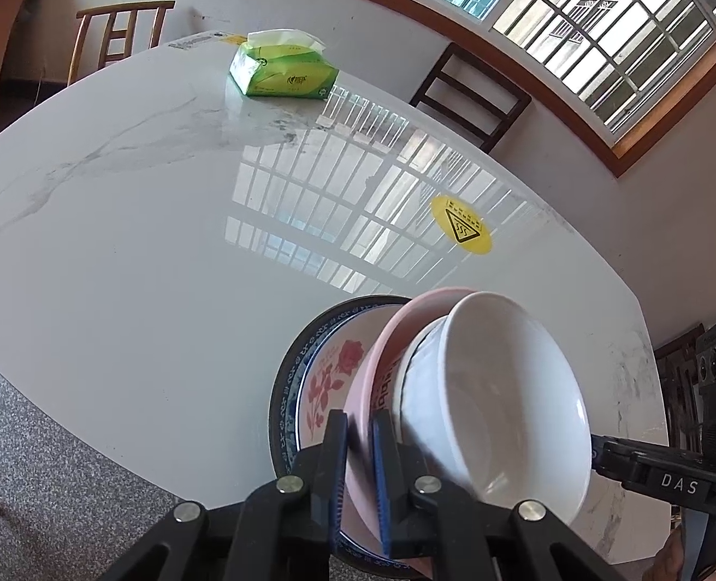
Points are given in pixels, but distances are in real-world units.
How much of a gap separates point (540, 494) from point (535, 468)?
0.018 meters

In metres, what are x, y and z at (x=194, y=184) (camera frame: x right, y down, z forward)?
(-0.146, -0.100, 0.267)

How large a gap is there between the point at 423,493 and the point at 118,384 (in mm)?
187

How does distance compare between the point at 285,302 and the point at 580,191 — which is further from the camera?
the point at 580,191

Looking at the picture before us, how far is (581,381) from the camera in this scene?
363 millimetres

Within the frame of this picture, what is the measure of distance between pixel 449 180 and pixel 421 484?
466mm

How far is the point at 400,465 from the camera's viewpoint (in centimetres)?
8.5

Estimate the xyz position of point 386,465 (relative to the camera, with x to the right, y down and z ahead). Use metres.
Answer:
(0.008, 0.048, 0.084)

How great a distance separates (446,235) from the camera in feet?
1.246

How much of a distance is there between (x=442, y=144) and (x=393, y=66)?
0.674m

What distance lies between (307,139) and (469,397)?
337 millimetres

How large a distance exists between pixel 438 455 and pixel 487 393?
0.093 meters

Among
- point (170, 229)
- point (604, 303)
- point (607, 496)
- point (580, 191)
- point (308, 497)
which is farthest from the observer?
point (580, 191)

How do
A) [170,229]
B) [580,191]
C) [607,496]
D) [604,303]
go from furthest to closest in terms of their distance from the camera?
[580,191]
[604,303]
[607,496]
[170,229]

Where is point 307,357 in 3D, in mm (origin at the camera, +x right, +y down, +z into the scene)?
(-28, 37, 182)

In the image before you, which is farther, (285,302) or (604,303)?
(604,303)

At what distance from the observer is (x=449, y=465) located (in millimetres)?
90

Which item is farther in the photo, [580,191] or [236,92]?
[580,191]

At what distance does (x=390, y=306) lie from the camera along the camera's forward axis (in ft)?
0.747

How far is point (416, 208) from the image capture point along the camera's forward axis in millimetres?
385

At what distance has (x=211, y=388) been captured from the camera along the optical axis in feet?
0.612

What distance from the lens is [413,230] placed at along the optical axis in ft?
1.171

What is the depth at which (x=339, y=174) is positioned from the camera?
357 mm
